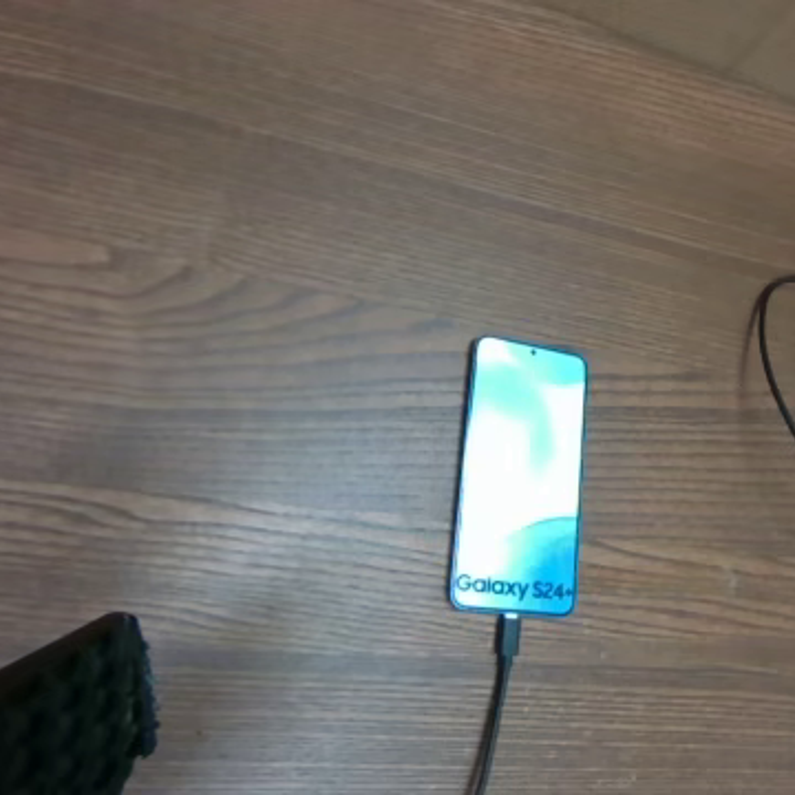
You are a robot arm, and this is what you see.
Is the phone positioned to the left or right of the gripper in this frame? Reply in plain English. I'd say right.
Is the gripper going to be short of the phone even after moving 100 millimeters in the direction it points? yes
